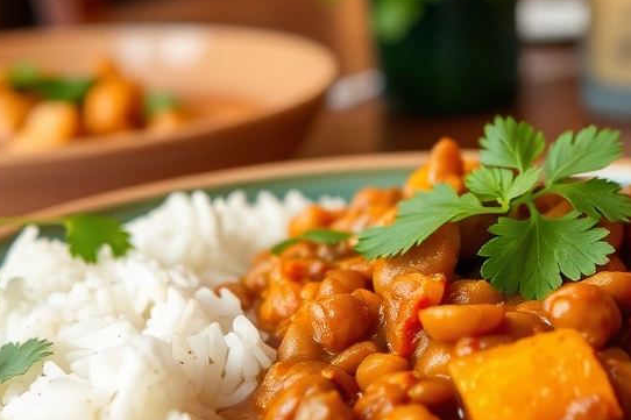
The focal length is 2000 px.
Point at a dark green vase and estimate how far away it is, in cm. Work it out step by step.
Position in the image: (454, 58)
Endpoints: (385, 94), (515, 26)
Span in the image = √((515 - 385)² + (94 - 26)²) = 147 px
Physical span ≈ 9.4 cm
Depth = focal length × physical span / span in the image = 2000 × 9.4 / 147 = 127.9 cm
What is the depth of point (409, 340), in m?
0.848
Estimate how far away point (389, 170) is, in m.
1.032
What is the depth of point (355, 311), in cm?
85.7
